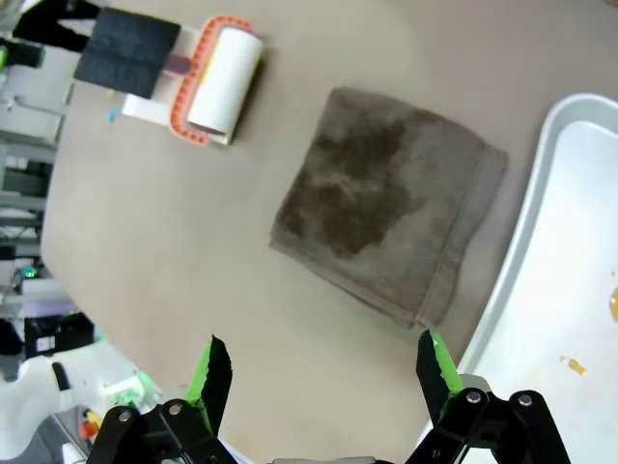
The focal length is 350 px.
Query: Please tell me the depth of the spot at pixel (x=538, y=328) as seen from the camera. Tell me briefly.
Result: About 22.3 centimetres.
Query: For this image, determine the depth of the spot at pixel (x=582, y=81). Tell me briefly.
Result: Somewhere near 19.3 centimetres.
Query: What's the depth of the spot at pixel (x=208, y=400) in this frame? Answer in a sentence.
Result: The spot at pixel (x=208, y=400) sits about 10.2 centimetres away.
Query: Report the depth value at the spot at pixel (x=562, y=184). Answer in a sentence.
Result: Its depth is about 21.0 centimetres.
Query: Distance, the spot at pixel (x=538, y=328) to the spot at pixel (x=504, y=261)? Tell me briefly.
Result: 6.1 centimetres
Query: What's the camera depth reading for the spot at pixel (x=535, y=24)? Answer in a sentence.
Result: That's 20.9 centimetres.
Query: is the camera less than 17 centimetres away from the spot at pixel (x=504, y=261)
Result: No.
